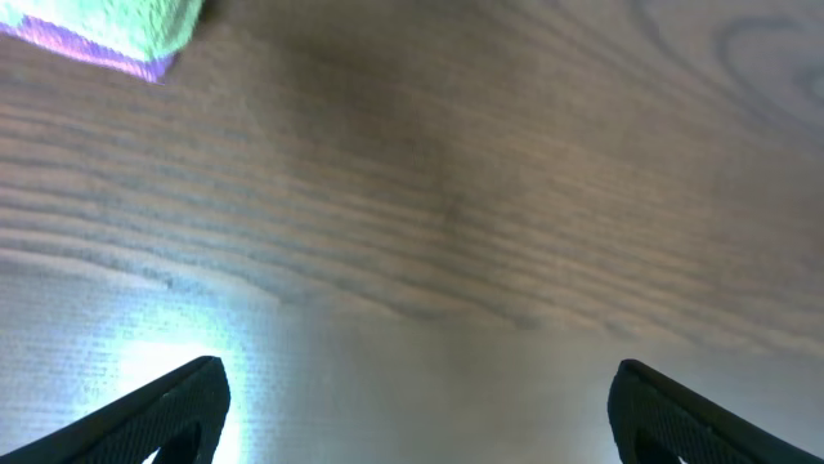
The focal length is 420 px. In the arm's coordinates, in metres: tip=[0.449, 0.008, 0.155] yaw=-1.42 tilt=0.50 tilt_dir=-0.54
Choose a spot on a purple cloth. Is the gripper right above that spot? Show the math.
Purple cloth: at (41, 32)
Spot straight below the gripper: (321, 268)
Error right in the picture ≈ -0.123 m
Error up in the picture ≈ 0.112 m
Picture right, in the arm's axes = (cos(yaw), sin(yaw)) = (cos(-1.42), sin(-1.42)) = (0.150, -0.989)
Picture up, in the arm's axes = (-sin(yaw), cos(yaw)) = (0.989, 0.150)
Move = error right × picture right + error up × picture up = -0.123 × (0.150, -0.989) + 0.112 × (0.989, 0.150) = (0.092, 0.138) m
Target = tip + move = (0.449, 0.008) + (0.092, 0.138) = (0.541, 0.146) m
Distance to move = √(0.092² + 0.138²) = 0.166 m
Lined up (within 0.02 m)? 0.166 ≥ 0.02, so no
